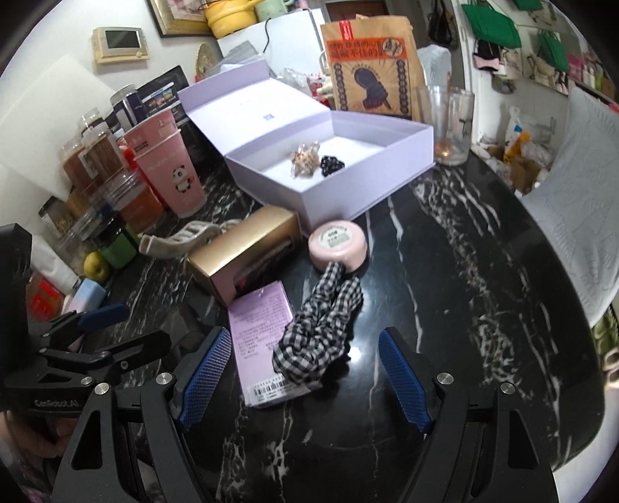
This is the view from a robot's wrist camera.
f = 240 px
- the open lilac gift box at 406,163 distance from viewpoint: 24.8 cm
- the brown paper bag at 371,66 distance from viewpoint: 27.9 cm
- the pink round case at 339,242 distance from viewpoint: 19.5 cm
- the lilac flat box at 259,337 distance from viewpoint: 16.2 cm
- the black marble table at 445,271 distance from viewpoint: 17.4 cm
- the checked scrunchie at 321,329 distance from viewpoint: 13.8 cm
